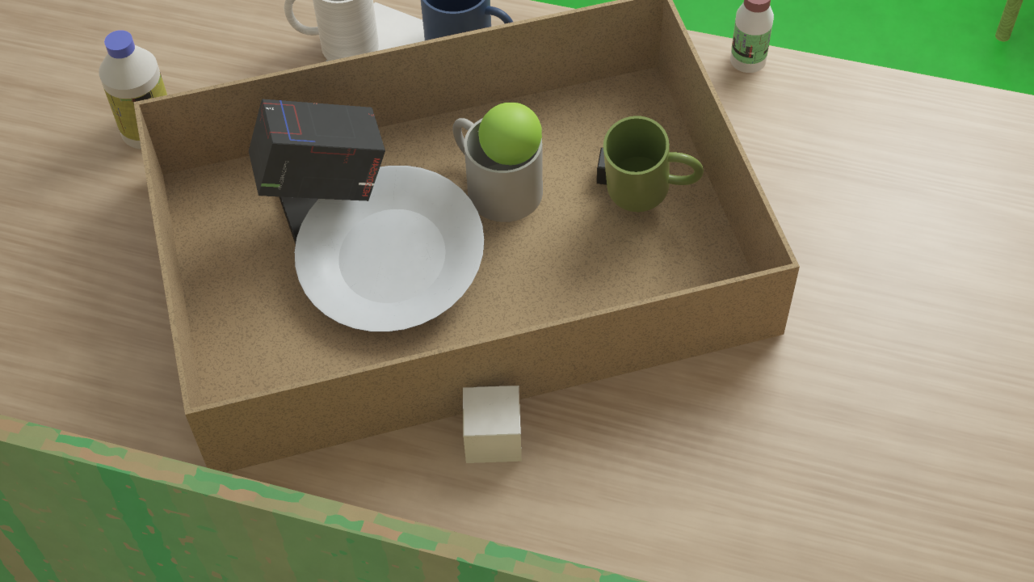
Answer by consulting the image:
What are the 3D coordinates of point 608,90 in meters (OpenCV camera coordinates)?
(0.108, -0.234, 1.715)

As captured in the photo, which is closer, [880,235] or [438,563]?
[438,563]

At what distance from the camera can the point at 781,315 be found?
1.487 m

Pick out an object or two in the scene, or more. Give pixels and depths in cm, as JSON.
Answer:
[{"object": "plate", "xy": [391, 251], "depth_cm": 156.8}, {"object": "block", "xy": [492, 423], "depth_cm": 140.2}]

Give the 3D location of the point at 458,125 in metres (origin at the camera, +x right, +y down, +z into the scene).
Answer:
(-0.064, -0.181, 1.603)

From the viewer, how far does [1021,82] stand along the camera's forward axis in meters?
2.789

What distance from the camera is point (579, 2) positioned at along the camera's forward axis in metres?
2.937

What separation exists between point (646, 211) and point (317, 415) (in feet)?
1.461

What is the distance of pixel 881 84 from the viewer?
171.6 cm

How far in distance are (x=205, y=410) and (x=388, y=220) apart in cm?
34.0

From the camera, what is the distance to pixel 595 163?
1.652 meters

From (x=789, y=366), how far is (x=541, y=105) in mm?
438

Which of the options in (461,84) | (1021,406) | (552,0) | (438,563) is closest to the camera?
(438,563)

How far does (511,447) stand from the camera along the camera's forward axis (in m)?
1.416

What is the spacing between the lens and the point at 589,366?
1.465 metres

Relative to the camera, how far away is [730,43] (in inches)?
69.28

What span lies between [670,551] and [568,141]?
516 mm

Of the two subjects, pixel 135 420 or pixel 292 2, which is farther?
pixel 292 2
